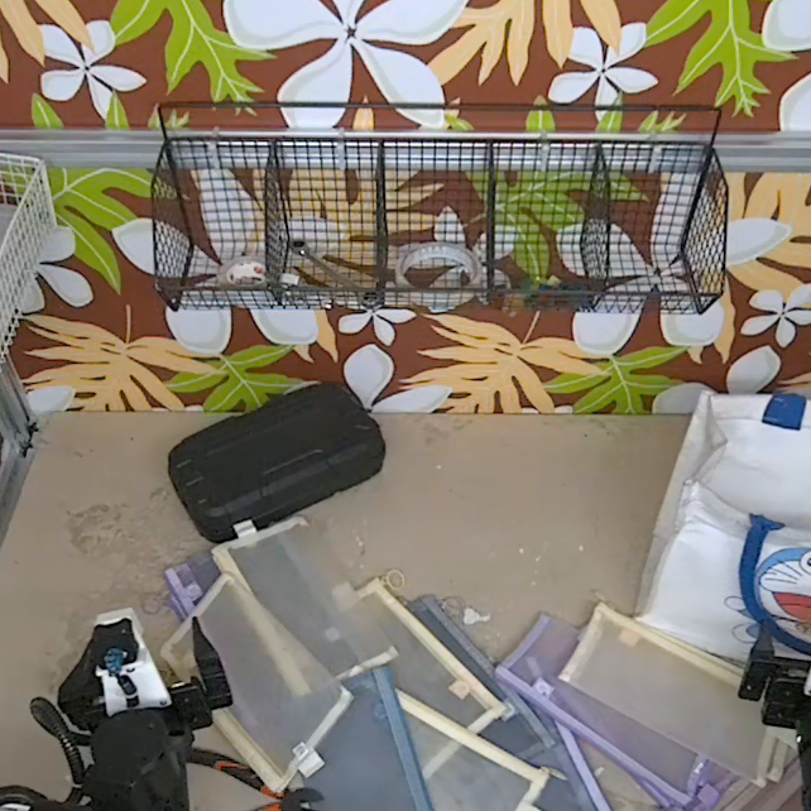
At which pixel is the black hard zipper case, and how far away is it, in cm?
(324, 445), 112.8 cm
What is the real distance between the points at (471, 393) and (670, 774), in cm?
56.5
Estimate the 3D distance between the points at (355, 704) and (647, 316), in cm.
59.6
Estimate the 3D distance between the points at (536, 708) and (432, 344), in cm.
48.6
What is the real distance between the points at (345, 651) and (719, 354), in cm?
62.5
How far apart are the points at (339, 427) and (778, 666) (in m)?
0.584
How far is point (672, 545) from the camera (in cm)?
93.1
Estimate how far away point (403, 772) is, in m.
0.888
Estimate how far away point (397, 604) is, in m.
1.032
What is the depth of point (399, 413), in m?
1.256
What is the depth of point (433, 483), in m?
1.176
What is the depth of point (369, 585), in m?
1.052
